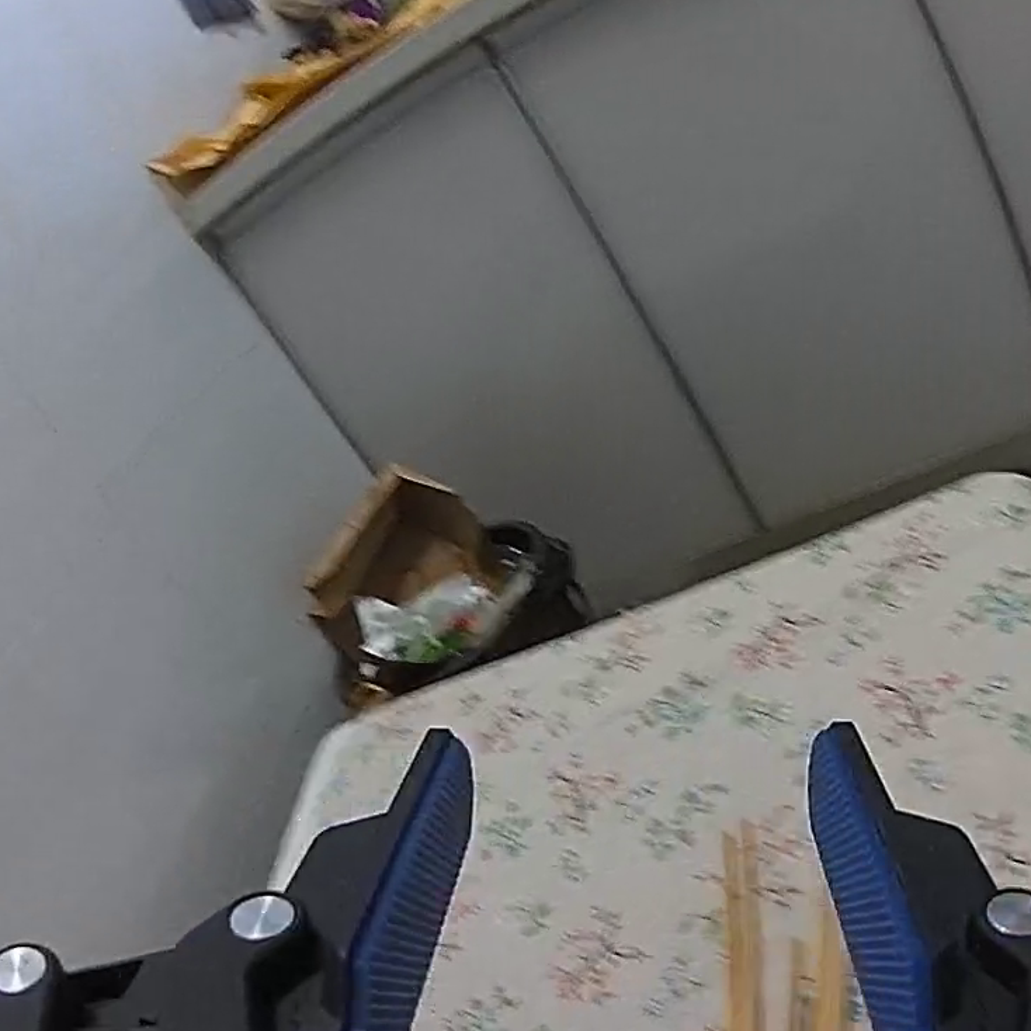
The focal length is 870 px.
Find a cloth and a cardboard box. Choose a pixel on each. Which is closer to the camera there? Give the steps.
Cloth: at (1014, 707), depth ≈ 39.8 cm
Cardboard box: at (406, 535), depth ≈ 93.3 cm
Depths: 39.8 < 93.3
Closer: cloth
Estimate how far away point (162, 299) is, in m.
0.793
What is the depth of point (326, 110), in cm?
77.5
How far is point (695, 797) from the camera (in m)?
0.460
